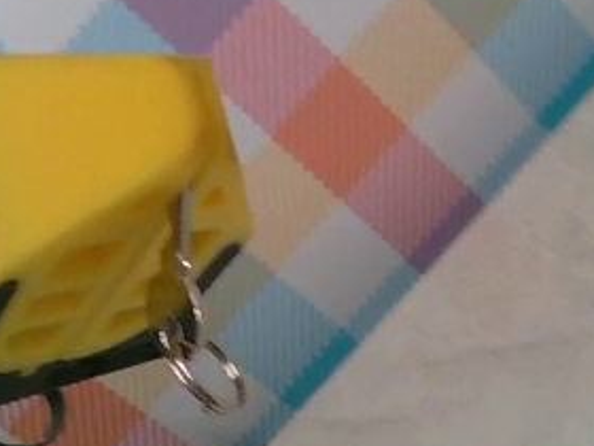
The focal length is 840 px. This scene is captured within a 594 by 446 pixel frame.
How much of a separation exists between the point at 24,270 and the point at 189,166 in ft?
0.088

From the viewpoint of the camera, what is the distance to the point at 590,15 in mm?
754

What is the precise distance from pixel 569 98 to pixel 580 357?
33.9cm

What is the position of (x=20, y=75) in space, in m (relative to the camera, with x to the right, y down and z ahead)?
(-0.038, -0.020, 0.113)

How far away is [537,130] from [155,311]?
675mm

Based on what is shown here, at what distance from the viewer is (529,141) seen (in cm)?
77.2

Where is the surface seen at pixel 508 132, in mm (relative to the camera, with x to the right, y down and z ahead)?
(192, -82, 765)

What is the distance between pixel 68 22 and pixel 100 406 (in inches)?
13.16

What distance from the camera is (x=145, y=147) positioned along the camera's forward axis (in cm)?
11.4

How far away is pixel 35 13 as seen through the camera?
643 millimetres

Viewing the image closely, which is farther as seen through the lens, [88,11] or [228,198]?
[88,11]

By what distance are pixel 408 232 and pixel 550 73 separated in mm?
193

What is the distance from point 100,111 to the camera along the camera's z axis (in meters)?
0.114

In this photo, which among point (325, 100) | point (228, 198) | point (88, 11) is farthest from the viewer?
point (325, 100)

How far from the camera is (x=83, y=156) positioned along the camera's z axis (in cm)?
11.3

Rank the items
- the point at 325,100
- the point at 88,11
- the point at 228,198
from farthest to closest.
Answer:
1. the point at 325,100
2. the point at 88,11
3. the point at 228,198

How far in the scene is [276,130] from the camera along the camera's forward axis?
2.338 ft

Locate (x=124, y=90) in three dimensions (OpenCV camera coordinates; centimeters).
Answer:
(-2.4, -1.8, 11.4)

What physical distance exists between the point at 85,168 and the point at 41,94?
1.2cm

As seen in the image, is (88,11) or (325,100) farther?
(325,100)

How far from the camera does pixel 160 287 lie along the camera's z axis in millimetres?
143

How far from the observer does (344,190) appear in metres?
0.742
